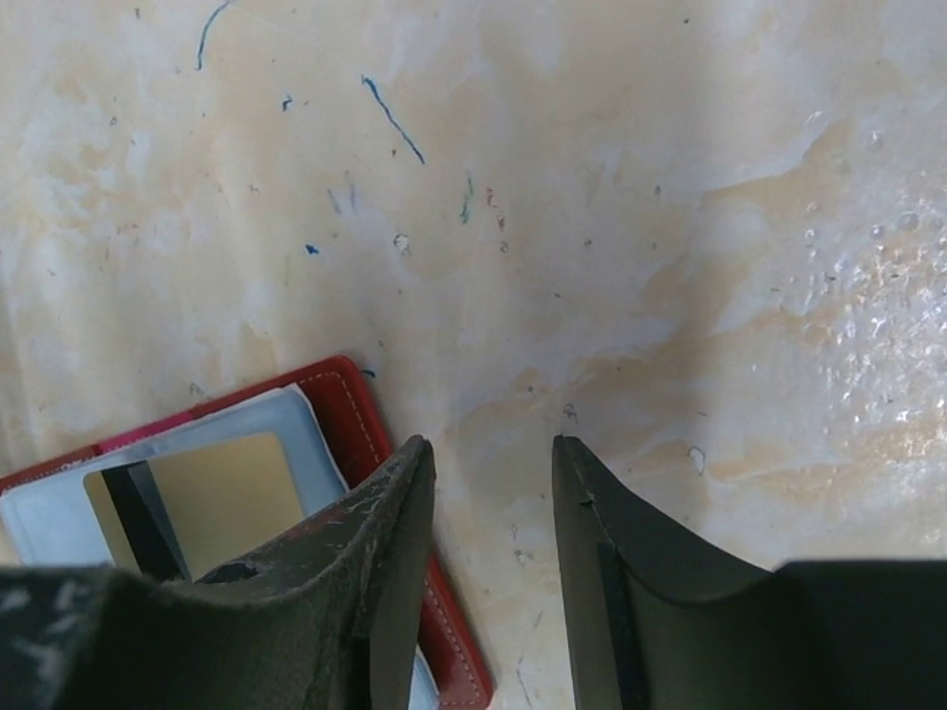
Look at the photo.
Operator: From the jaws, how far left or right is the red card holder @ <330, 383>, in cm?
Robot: 4 centimetres left
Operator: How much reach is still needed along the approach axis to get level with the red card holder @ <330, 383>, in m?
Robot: 0.02 metres
